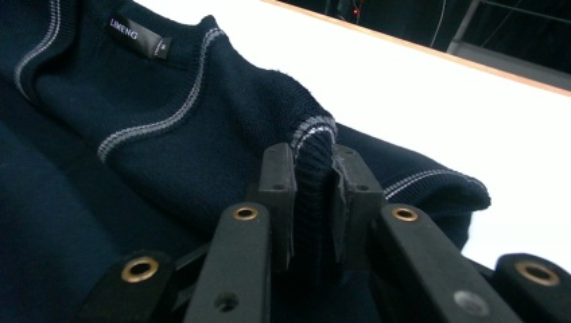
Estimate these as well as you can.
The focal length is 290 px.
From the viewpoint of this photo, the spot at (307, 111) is 11 centimeters away.
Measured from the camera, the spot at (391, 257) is 6 centimeters away.
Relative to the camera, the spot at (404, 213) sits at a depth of 7 centimeters.
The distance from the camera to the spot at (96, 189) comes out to 17 centimeters.
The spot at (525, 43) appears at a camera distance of 140 centimeters.
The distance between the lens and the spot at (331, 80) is 34 centimeters.
